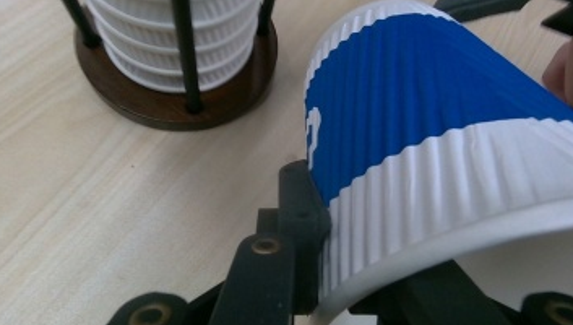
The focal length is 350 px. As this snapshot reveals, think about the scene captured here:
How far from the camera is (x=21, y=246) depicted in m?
0.151

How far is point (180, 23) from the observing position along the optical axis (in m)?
0.121

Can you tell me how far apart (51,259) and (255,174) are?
0.100 metres

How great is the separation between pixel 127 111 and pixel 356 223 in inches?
5.77

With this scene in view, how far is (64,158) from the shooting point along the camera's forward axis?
0.169 m

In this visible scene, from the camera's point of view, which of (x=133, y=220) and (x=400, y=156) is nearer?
(x=400, y=156)

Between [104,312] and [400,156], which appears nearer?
[400,156]

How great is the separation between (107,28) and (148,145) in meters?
0.057

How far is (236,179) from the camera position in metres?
0.182

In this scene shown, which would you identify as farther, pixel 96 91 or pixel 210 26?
pixel 96 91

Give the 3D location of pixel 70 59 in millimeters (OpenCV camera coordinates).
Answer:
(-116, -55, 188)

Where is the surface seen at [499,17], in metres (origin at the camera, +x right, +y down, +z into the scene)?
(0.164, -0.112, 0.272)

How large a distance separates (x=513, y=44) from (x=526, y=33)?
2.0 centimetres

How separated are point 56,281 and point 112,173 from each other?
0.053 metres

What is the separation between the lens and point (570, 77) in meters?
0.174

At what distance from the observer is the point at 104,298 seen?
0.151m

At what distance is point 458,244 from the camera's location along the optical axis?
0.053 metres

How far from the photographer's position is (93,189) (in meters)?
0.166

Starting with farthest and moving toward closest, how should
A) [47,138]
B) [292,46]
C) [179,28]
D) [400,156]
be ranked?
[292,46], [47,138], [179,28], [400,156]

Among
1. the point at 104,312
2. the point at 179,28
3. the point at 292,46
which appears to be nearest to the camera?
the point at 179,28

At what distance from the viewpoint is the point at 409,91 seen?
0.072 m

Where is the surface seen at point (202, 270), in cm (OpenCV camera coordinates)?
(-3.9, 5.0, 16.3)

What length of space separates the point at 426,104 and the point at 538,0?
1.016 feet
